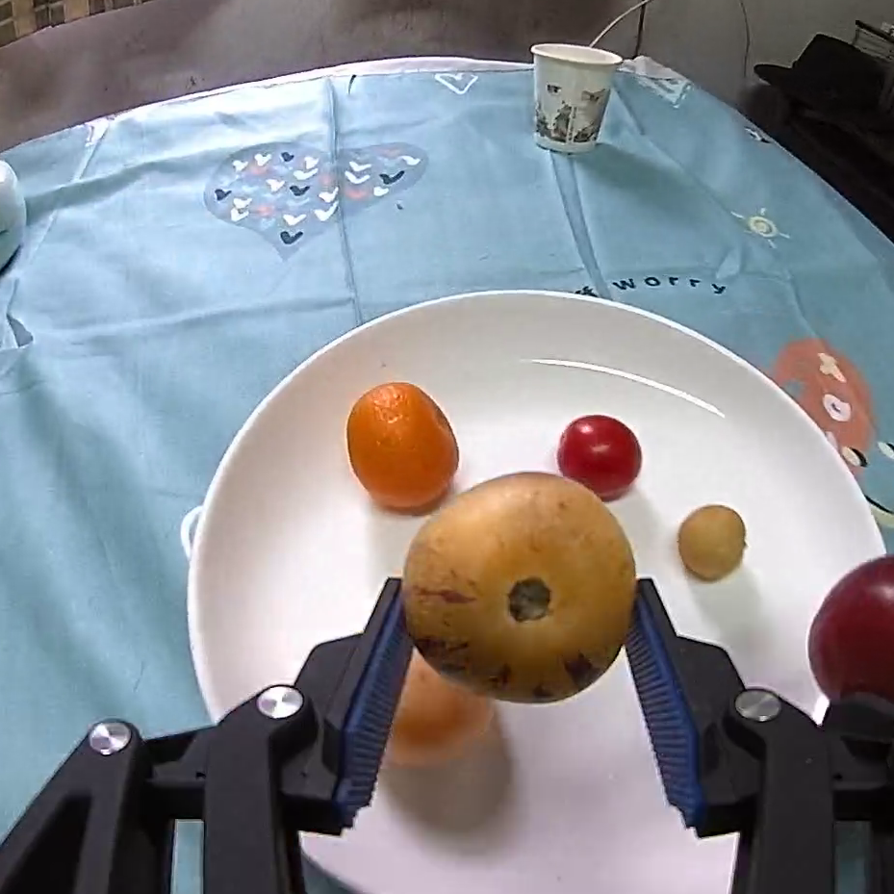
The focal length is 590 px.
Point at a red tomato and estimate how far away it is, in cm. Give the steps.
Location: (600, 448)
Endpoints: (564, 431), (637, 476)
Apparent size = √((637 - 564)² + (476 - 431)²) = 86 px
Actual size ≈ 3.3 cm
Depth = focal length · actual size / apparent size = 590 · 3.3 / 86 = 22.6 cm
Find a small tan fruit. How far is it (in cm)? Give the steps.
Location: (519, 578)
Endpoints: (404, 587), (634, 587)
Apparent size = 634 - 404 = 230 px
Actual size ≈ 4.3 cm
Depth = focal length · actual size / apparent size = 590 · 4.3 / 230 = 11.0 cm
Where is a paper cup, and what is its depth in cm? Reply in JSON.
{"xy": [573, 79], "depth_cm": 39.1}
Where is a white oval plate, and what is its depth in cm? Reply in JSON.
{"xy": [551, 839], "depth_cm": 15.6}
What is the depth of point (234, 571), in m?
0.178
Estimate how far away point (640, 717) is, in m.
0.185
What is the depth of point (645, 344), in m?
0.268
